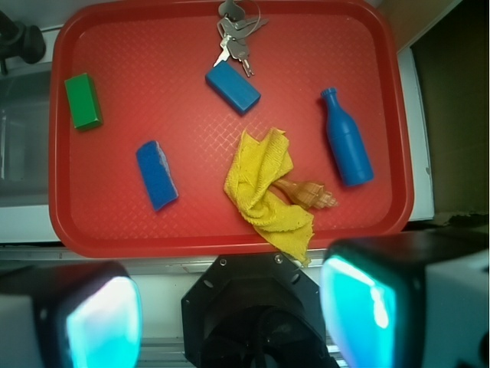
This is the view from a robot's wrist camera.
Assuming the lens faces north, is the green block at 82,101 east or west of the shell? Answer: west
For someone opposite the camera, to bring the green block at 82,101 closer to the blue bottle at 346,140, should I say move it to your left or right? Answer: left
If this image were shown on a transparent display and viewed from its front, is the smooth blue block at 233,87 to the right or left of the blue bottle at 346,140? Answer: left
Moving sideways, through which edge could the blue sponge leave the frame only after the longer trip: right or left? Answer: right
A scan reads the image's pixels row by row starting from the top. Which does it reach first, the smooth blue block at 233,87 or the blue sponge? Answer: the smooth blue block
